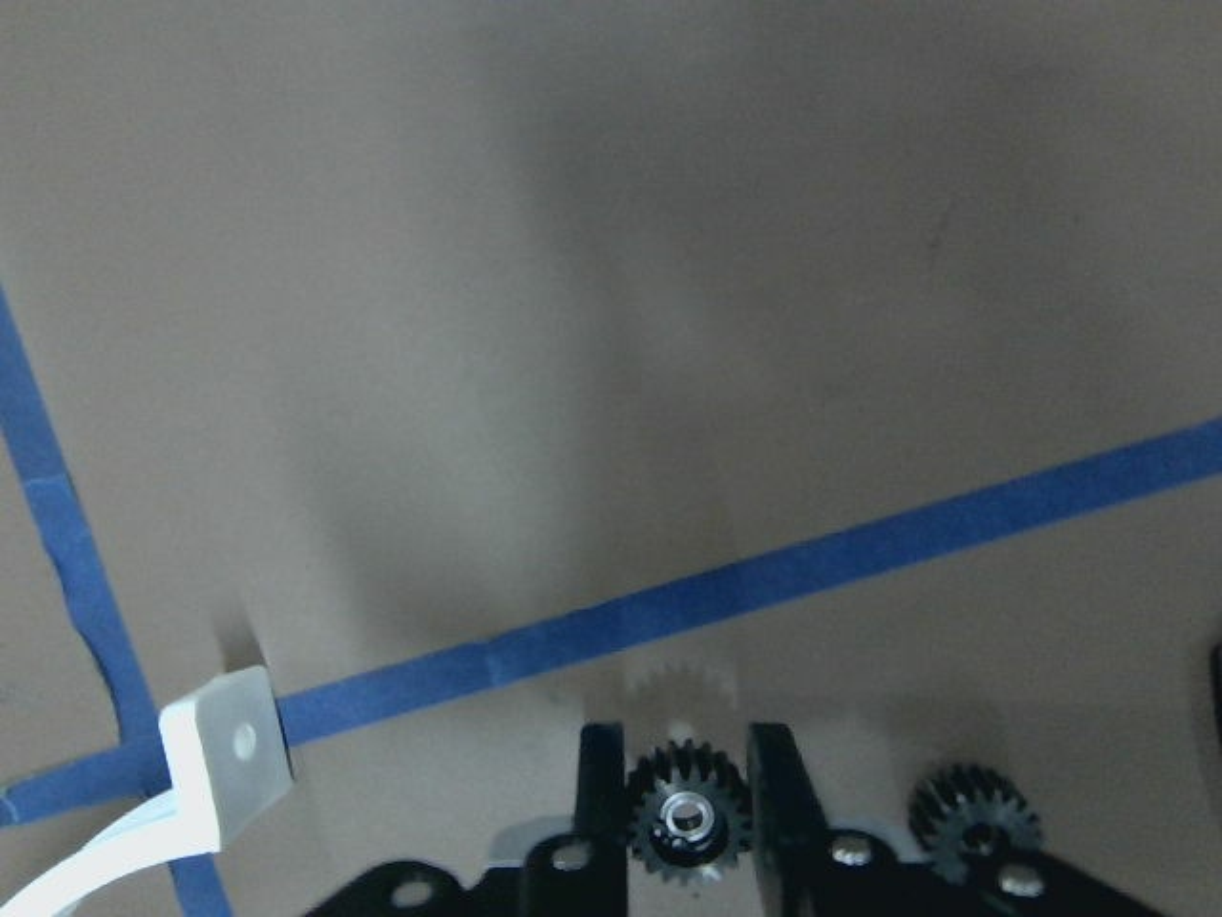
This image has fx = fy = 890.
Input: Would you mind estimating how wide the bearing gear @ (x=690, y=826) is?
A) 4.2 inches
B) 1.3 inches
C) 2.3 inches
D) 0.7 inches
Output: D)
Input: depth from camera for the bearing gear @ (x=690, y=826)
A) 3.1 inches
B) 10.5 inches
C) 5.7 inches
Output: C)
